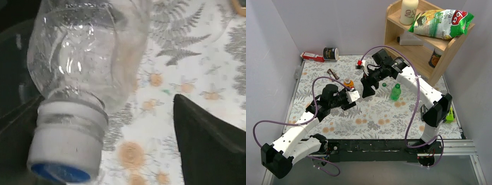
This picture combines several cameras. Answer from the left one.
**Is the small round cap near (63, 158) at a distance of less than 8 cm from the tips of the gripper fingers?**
Yes.

